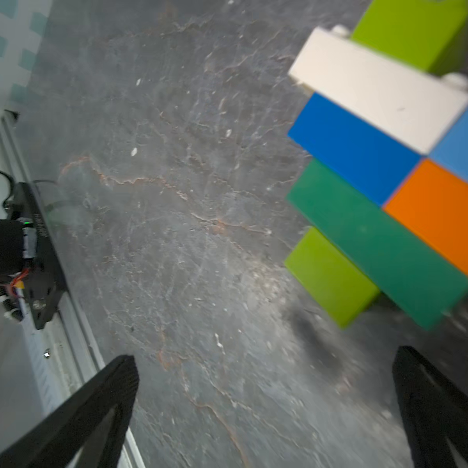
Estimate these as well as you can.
fingertips → the heart @ (438,174) ... 8 cm
